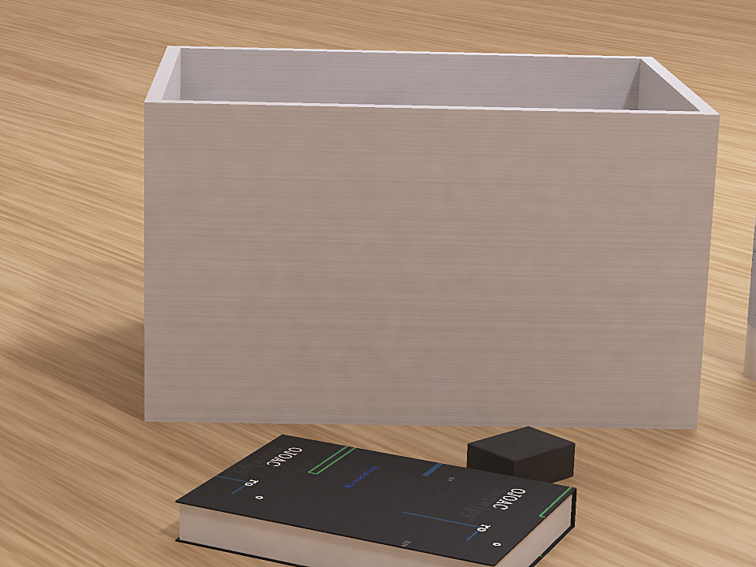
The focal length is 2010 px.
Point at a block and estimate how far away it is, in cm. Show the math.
Location: (524, 455)
Edges: (472, 442), (573, 460)
Size in pixels = sqrt((573 - 472)^2 + (460 - 442)^2) = 103 px
Physical size ≈ 6.7 cm
Distance from the camera = focal length * physical size / size in pixels = 2010 * 6.7 / 103 = 130.7 cm
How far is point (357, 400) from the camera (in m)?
1.374
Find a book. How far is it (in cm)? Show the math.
Location: (372, 510)
Edges: (202, 484), (552, 548)
Size in pixels = sqrt((552 - 202)^2 + (548 - 484)^2) = 356 px
Physical size ≈ 20.9 cm
Distance from the camera = focal length * physical size / size in pixels = 2010 * 20.9 / 356 = 118.0 cm
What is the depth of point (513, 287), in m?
1.358
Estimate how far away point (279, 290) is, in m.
1.351
